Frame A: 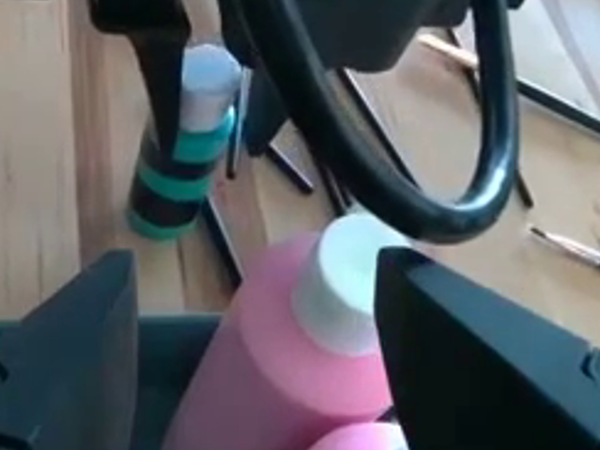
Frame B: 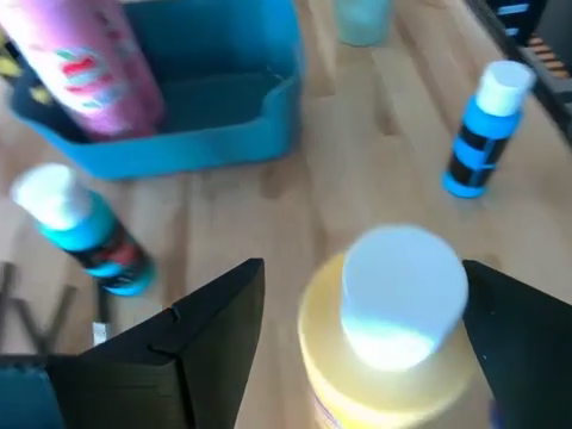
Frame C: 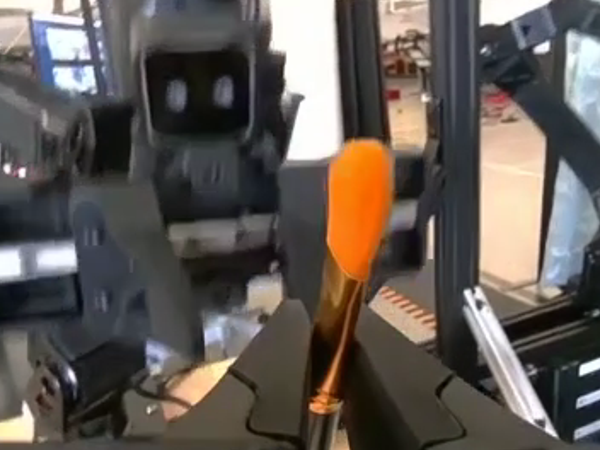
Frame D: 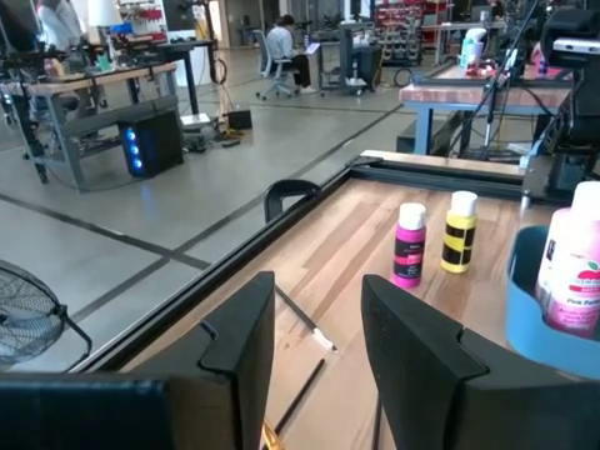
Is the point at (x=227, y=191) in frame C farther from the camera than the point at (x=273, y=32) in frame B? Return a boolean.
False

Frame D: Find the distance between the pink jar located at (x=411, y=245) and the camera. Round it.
Approx. 46 cm

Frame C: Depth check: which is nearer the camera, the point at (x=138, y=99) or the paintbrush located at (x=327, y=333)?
The paintbrush located at (x=327, y=333)

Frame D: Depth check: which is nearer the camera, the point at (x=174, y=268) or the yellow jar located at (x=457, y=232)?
The yellow jar located at (x=457, y=232)

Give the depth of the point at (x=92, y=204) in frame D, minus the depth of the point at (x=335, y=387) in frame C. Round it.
288 cm

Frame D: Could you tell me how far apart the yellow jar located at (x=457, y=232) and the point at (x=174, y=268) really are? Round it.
Approx. 187 cm

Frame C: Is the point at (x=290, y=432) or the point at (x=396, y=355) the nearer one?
The point at (x=290, y=432)

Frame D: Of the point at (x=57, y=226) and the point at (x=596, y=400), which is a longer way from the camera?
The point at (x=57, y=226)

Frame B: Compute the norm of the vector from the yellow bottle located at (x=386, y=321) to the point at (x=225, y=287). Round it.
Approx. 4 cm

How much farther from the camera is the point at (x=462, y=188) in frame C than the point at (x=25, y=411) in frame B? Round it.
47 cm

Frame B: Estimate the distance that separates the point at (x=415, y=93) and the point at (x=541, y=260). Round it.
Approx. 19 cm

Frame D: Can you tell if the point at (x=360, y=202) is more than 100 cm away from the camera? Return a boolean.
False

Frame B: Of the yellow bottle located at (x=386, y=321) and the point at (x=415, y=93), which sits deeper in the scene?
The point at (x=415, y=93)

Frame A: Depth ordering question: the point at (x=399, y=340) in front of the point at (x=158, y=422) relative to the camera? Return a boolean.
True

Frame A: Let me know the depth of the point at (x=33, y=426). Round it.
Approx. 6 cm

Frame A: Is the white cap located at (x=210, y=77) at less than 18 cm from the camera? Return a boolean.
False

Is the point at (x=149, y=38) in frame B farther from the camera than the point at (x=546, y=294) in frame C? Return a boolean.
False

